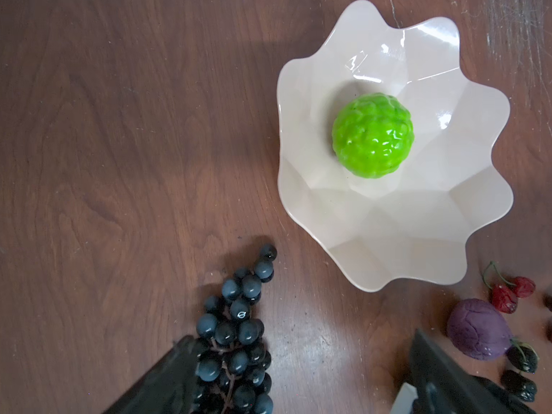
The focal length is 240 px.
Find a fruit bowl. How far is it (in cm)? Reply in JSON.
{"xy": [393, 226], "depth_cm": 25.3}
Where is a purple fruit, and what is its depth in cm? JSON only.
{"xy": [479, 334], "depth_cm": 26.2}
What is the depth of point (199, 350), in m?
0.209
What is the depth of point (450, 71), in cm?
28.0
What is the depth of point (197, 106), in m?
0.250
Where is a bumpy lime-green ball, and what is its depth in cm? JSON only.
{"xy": [372, 127], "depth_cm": 22.5}
